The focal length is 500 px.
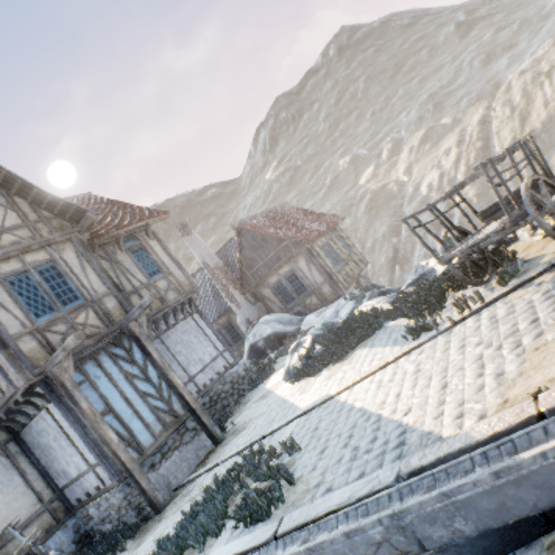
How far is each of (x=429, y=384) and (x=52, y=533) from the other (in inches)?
372

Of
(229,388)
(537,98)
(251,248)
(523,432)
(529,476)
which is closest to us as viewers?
(529,476)

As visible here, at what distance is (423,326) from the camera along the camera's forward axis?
8.69m

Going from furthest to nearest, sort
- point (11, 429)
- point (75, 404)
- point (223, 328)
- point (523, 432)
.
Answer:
point (223, 328) → point (11, 429) → point (75, 404) → point (523, 432)

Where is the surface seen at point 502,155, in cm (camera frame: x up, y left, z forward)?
(188, -346, 824)

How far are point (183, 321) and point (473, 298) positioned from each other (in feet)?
36.2

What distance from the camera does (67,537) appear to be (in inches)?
431

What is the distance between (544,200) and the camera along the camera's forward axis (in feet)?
26.8

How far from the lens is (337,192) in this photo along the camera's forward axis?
7988cm

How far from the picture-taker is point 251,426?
12006mm

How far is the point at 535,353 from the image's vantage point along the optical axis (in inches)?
221

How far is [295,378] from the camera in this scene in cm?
1295

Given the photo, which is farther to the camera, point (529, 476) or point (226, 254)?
point (226, 254)

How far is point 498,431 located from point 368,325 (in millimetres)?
7691

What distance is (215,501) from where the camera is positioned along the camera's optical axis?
7.42m

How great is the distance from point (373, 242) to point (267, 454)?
51191mm

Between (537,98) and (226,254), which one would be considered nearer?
(226,254)

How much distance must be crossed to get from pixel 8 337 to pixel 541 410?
400 inches

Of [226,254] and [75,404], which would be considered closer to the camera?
[75,404]

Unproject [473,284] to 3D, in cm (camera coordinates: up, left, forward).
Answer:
(-15, -338, 911)

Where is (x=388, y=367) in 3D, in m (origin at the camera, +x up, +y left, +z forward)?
(-1.56, -1.88, 8.76)

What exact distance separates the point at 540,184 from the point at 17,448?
40.3 feet

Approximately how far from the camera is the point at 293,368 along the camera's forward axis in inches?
542
